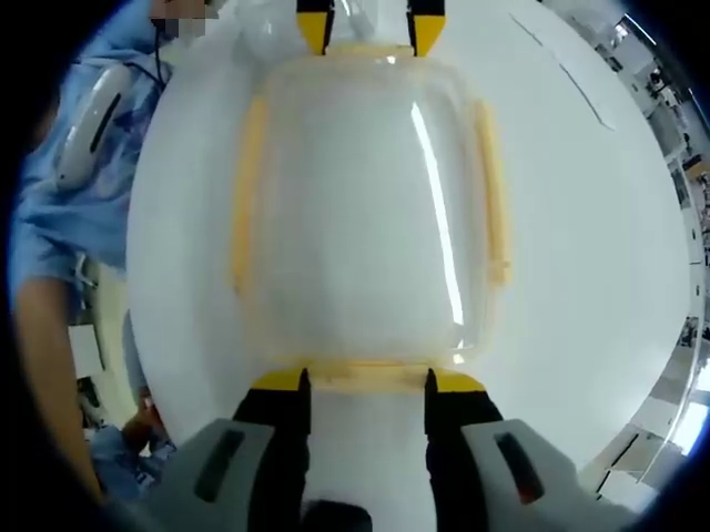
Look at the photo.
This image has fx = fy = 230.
distance from camera to pixel (394, 290)? Give it in inches.
Answer:
~5.1 inches.
Can you tell how far pixel (273, 192) is from the camera? Give it in inches.
Answer:
~5.2 inches.
Measure pixel (306, 205) to pixel (377, 166), straight line. Give it in inches.
Answer:
~1.9 inches.
How far is pixel (456, 266) from pixel (394, 290)? Give it in inches.
Answer:
~1.6 inches.
I'm wondering how far pixel (273, 192) is from pixel (408, 75). Give it in inches.
Answer:
~5.7 inches.
